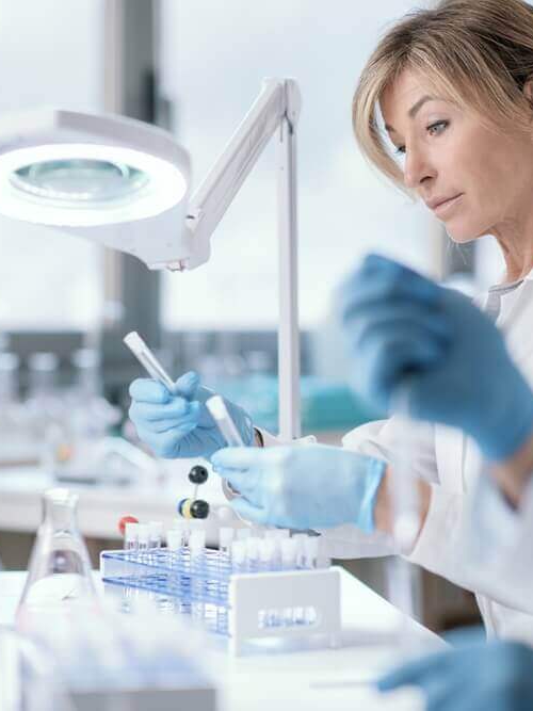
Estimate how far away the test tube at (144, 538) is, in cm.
149.2
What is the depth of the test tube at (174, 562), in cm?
142.0
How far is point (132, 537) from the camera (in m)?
1.51
